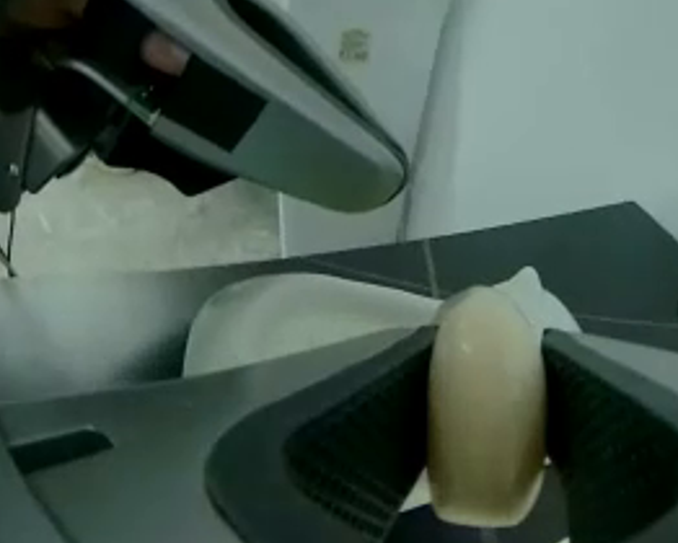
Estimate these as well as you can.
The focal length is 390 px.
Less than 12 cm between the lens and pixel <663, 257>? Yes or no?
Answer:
no
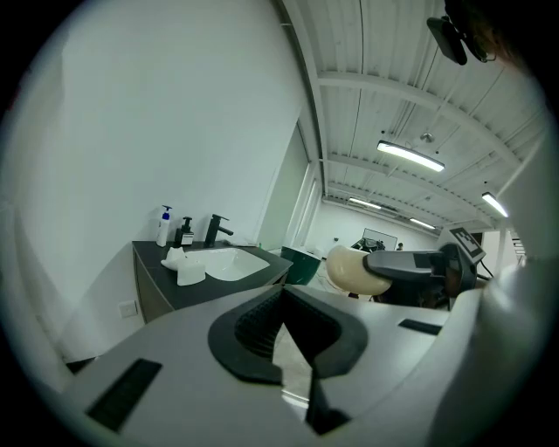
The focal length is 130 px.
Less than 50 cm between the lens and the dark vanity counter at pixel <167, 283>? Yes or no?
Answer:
yes
